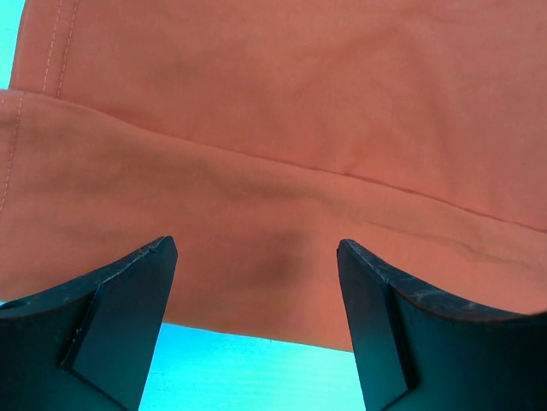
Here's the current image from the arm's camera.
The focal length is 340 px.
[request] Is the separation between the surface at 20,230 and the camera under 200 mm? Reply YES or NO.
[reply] YES
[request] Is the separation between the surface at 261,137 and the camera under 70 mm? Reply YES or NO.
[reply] NO
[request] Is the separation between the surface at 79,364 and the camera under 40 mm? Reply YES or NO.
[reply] NO
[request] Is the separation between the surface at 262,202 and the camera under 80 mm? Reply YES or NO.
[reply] NO
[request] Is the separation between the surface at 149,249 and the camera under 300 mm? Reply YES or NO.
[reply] YES
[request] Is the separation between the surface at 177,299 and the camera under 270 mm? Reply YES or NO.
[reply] YES
